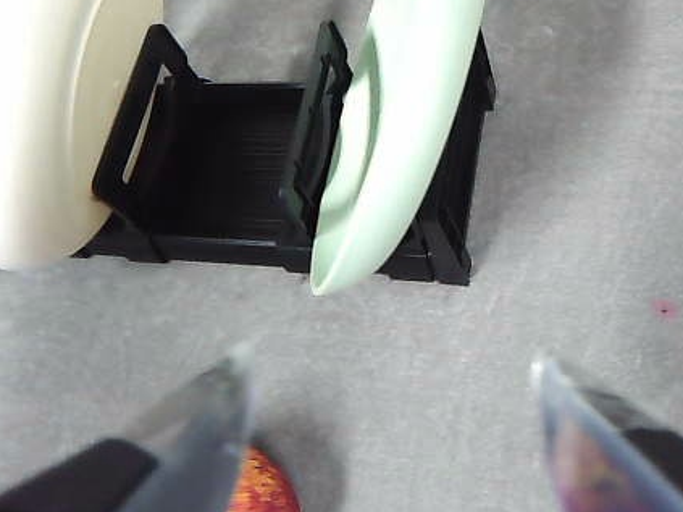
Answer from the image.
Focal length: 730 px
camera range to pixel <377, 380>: 36.0 cm.
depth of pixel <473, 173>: 38.2 cm.
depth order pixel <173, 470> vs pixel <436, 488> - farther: Pixel <436, 488>.
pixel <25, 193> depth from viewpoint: 30.8 cm.
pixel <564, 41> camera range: 40.1 cm.
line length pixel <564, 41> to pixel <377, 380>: 21.7 cm.
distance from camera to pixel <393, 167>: 23.2 cm.
